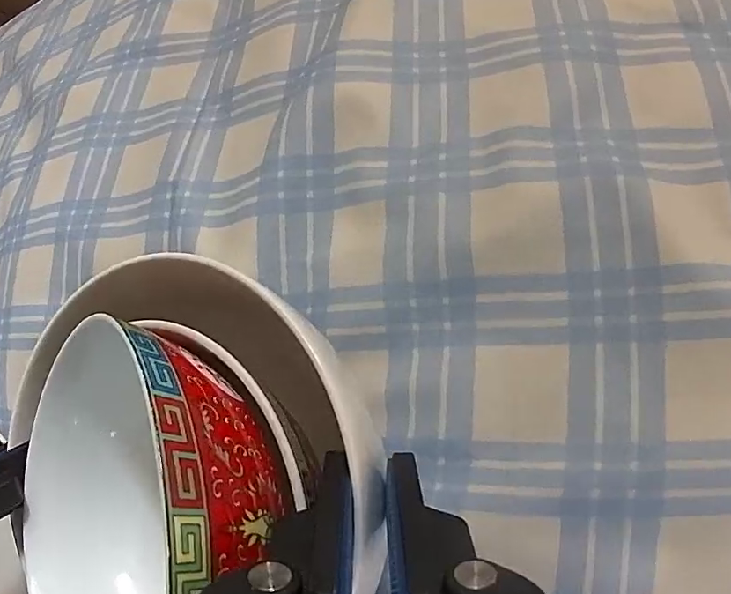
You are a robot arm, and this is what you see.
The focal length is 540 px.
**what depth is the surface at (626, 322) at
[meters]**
0.143 m.

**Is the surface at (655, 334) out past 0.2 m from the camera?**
No.

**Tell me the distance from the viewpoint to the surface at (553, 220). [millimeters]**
158 mm.

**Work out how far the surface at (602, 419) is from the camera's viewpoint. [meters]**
0.139 m.

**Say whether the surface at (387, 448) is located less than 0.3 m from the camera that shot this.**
Yes.

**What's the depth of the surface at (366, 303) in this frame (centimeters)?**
17.5 cm.

